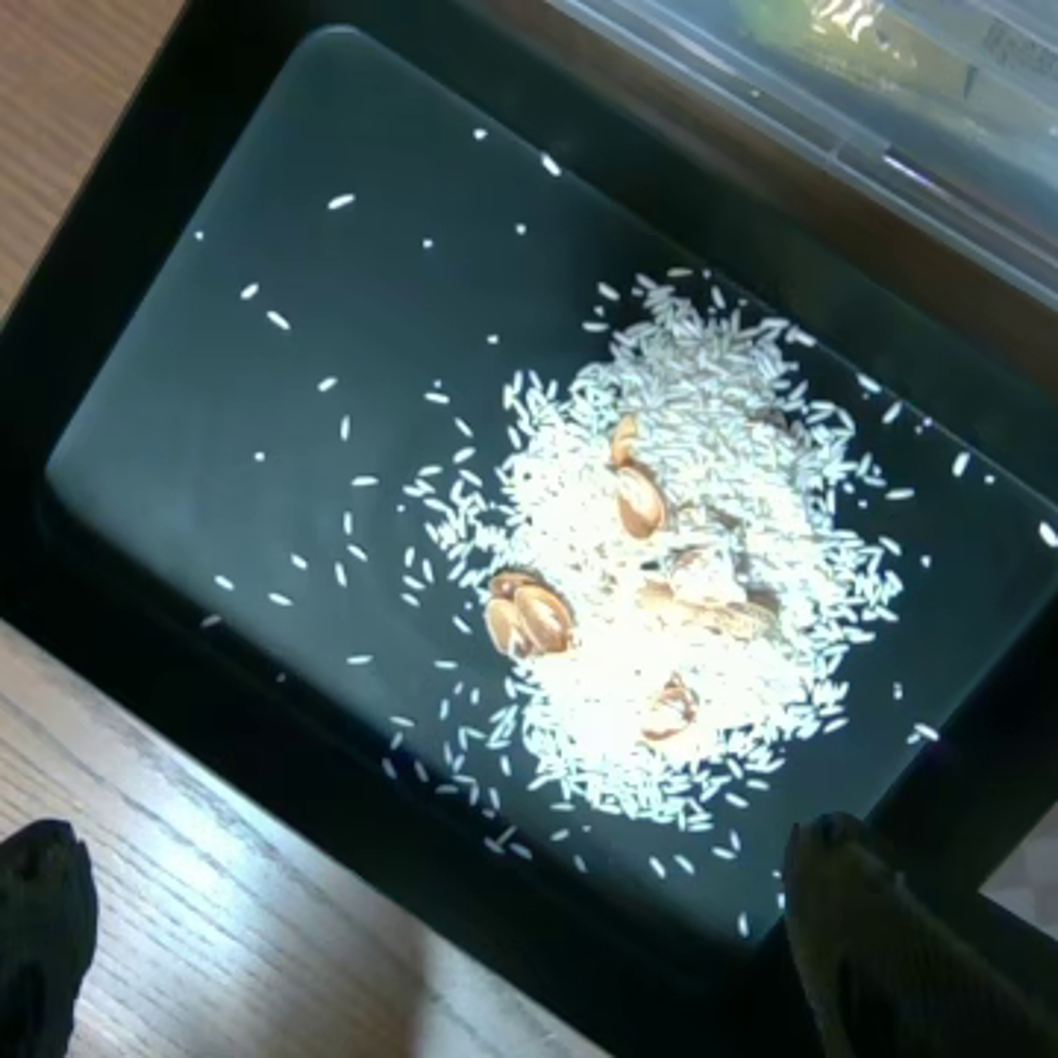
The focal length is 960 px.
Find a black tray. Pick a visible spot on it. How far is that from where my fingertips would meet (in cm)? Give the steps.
Where the fingertips would meet: at (420, 869), depth ≈ 9.5 cm
Black tray: at (101, 498), depth ≈ 28.1 cm
Forward = object depth − fingertip depth = 28.1 − 9.5 = 18.6 cm
Right of the fingertips ≈ -9.6 cm
Down from the fingertips ≈ -4.4 cm
Straight-line distance = √(forward² + right² + down²) = √(18.6² + (-9.6)² + (-4.4)²) = 21.4 cm
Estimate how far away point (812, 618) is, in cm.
25.6
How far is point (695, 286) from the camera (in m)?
0.251
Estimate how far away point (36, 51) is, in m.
0.271
